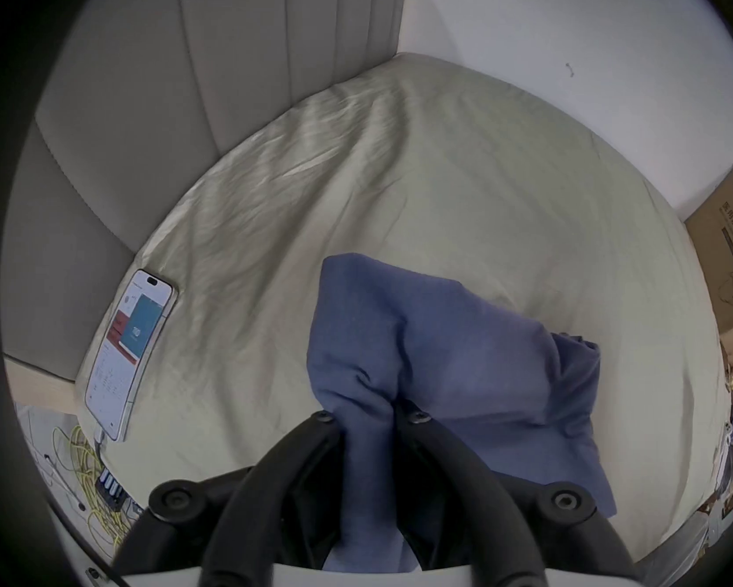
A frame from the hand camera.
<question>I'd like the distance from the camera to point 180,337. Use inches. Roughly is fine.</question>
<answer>Approx. 6 inches</answer>
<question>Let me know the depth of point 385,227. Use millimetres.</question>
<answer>Approx. 220 millimetres</answer>
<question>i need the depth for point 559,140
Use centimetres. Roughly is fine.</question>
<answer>Approx. 38 centimetres</answer>
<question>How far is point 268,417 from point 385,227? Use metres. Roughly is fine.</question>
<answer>Approx. 0.18 metres</answer>
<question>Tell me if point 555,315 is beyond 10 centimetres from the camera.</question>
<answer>Yep</answer>
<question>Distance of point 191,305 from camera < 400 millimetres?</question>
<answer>Yep</answer>
